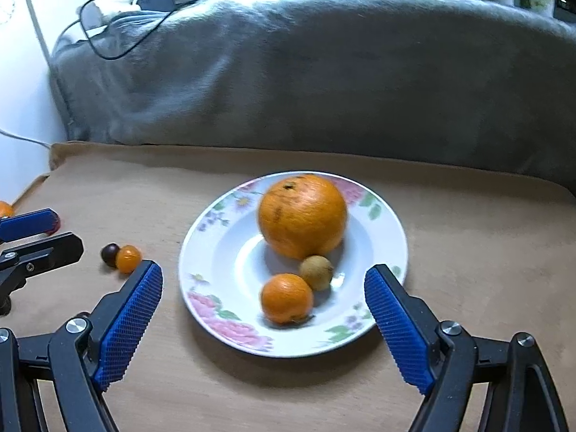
gripper aperture needed for the large orange located at (302,211)? (Unit: millimetres)
Answer: 69mm
dist the dark fruit located at (108,253) to the white flowered plate located at (225,259)? (Unit: millimetres)
Answer: 128mm
hey which is further back, the large orange located at (302,211) or the white flowered plate
Answer: The white flowered plate
How far is the dark fruit located at (108,253) from me, looking through this camera? (Unit: millimetres)
Answer: 270mm
